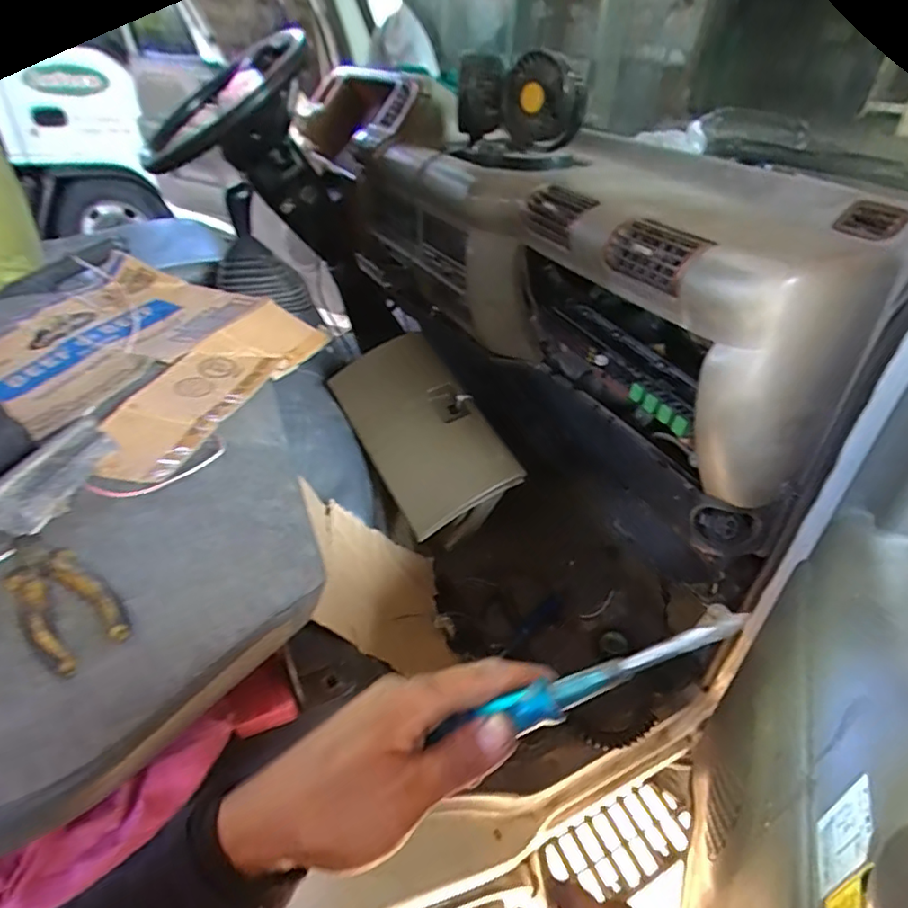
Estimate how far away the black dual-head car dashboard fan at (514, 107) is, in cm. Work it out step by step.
Edge pixels: (457, 109), (586, 109)
Actual span across the view ≈ 19.1 cm
Span in the image = 586 − 457 = 129 px
Focal length ≈ 550 px
Depth = focal length × actual span ÷ span in the image = 550 × 19.1 ÷ 129 = 81.4 cm
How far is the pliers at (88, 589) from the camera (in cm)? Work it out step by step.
Edge pixels: (15, 541), (129, 637)
Actual span across the view ≈ 11.3 cm
Span in the image = √((129 − 15)² + (637 − 541)²) = 149 px
Depth = focal length × actual span ÷ span in the image = 550 × 11.3 ÷ 149 = 41.7 cm
